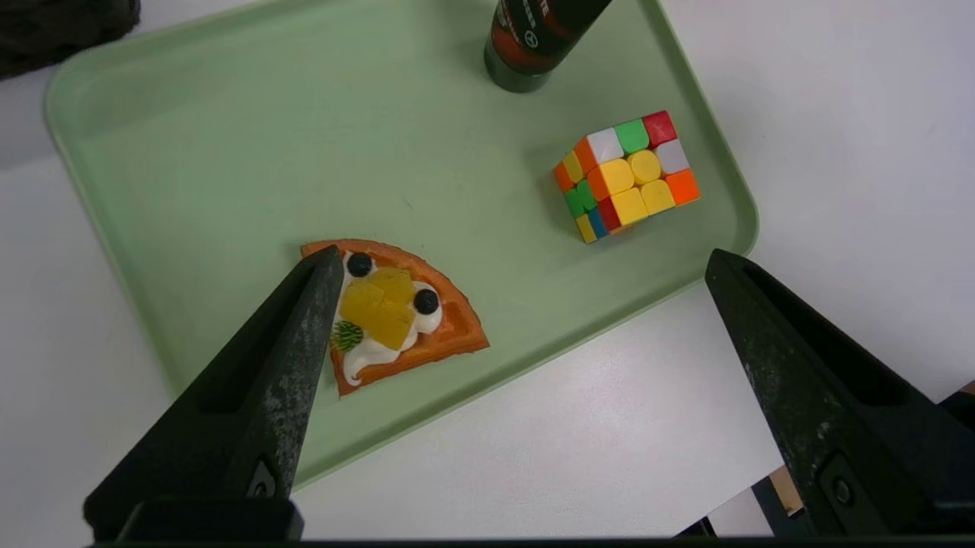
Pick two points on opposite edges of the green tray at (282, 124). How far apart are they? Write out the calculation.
Real size ~ 38.7 cm
Opposite edges: (129, 299), (675, 39)
Size in pixels = sqrt((675 - 129)**2 + (299 - 39)**2) = 605 px
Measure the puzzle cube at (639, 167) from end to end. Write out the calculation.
Real size ~ 7.5 cm
Opposite edges: (565, 199), (682, 150)
Size in pixels = sqrt((682 - 565)**2 + (199 - 150)**2) = 127 px
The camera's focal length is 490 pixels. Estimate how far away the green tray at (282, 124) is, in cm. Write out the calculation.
Depth = focal length * real size / size in pixels = 490 * 38.7 / 605 = 31.3 cm
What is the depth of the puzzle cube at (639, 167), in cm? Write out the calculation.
Depth = focal length * real size / size in pixels = 490 * 7.5 / 127 = 28.9 cm
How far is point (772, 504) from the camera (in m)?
0.333
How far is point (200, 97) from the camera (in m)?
0.286
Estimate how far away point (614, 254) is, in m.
0.328
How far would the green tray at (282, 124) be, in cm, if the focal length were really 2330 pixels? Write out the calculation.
Depth = focal length * real size / size in pixels = 2330 * 38.7 / 605 = 149.0 cm
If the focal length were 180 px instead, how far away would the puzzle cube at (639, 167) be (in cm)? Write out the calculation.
Depth = focal length * real size / size in pixels = 180 * 7.5 / 127 = 10.6 cm
